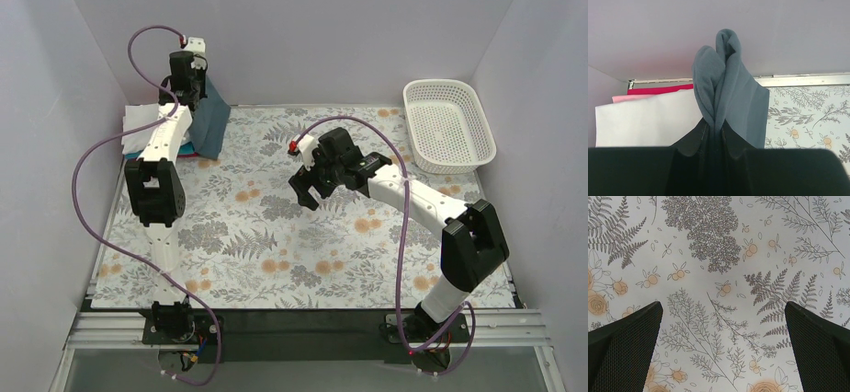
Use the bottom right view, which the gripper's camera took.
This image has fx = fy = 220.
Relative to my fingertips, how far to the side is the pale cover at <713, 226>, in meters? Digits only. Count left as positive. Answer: +0.013
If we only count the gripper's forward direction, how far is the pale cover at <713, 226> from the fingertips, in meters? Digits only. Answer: 0.139
